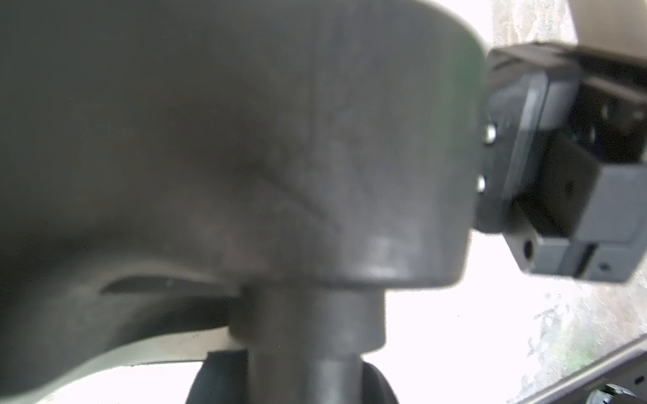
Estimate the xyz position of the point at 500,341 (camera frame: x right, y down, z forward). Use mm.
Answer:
(189, 143, 335)

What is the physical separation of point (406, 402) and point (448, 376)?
2.07 inches

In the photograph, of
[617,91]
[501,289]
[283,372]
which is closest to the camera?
[283,372]

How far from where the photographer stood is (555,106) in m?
0.106

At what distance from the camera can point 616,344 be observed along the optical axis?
15.17 inches

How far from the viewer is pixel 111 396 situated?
203 millimetres

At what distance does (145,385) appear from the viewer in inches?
8.33

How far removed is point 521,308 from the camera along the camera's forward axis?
1.140 ft

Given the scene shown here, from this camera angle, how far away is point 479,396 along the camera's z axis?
321 millimetres

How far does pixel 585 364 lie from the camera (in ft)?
1.215

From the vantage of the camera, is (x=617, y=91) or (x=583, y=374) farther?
(x=583, y=374)

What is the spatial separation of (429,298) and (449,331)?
4.0cm

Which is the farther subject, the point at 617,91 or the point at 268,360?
the point at 617,91

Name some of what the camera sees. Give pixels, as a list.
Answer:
- luggage (199, 119)

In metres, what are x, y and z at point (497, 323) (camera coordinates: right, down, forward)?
(0.186, 0.125, 0.335)

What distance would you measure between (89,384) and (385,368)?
262mm

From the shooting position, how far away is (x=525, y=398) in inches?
13.41

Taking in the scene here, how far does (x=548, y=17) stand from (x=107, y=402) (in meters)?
0.597
